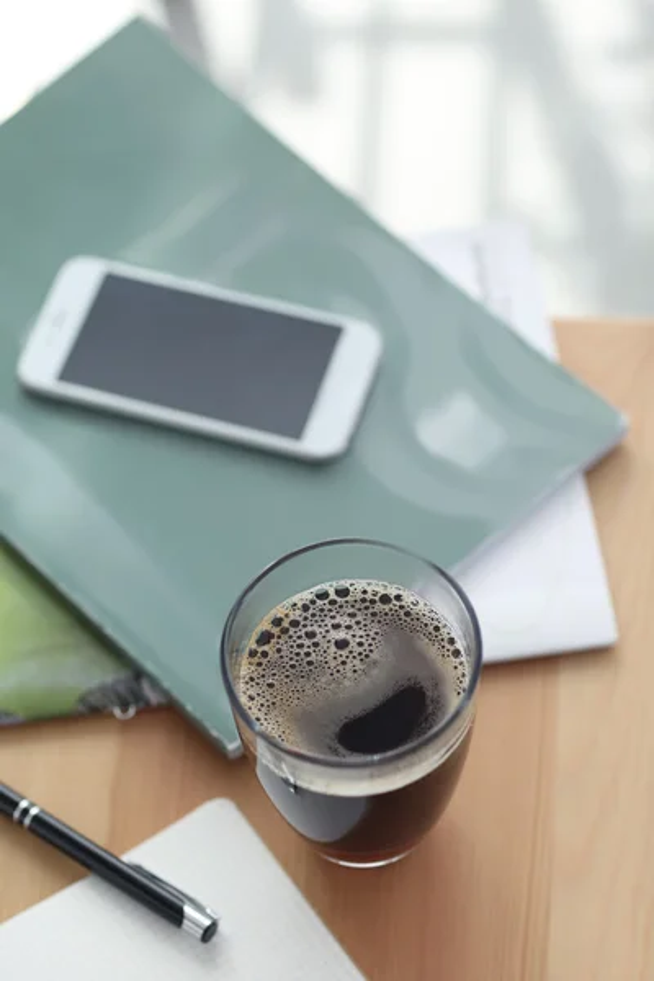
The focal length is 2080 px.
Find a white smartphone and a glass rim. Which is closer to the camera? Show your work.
White smartphone: pixel (201, 358), depth ≈ 82.6 cm
Glass rim: pixel (362, 757), depth ≈ 64.7 cm
Depths: 64.7 < 82.6
Closer: glass rim
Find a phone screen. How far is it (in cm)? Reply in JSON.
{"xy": [203, 353], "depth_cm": 82.8}
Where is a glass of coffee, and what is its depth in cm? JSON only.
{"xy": [355, 694], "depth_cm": 68.6}
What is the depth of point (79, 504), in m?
0.797
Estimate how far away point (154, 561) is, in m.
0.778
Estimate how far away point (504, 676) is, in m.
0.756
